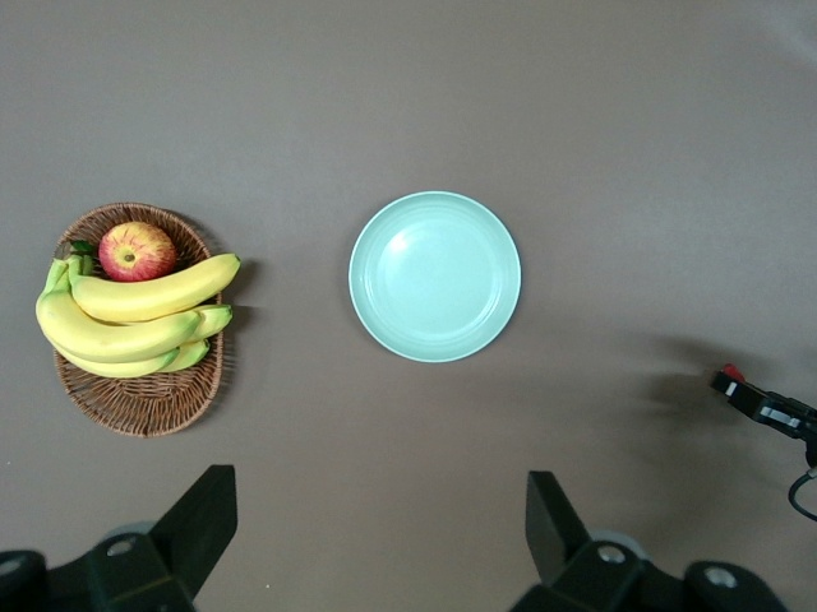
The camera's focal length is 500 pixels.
Must the end effector translate rightward to align with the mint-green plate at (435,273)? Return a boolean. true
if the hand moves 90 cm straight ahead, does it still fall short of the mint-green plate
Return a boolean. false
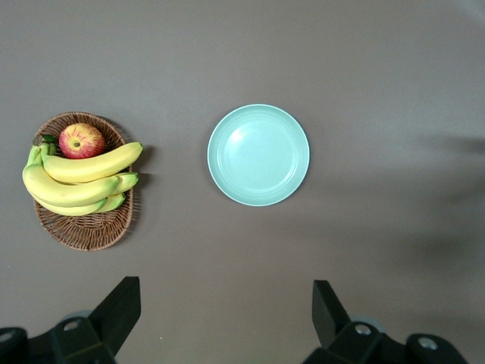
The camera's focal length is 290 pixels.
Must the end effector translate rightward to align with the mint-green plate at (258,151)? Return a boolean. true
if the hand moves 25 cm straight ahead, does it still fall short of the mint-green plate
Return a boolean. true
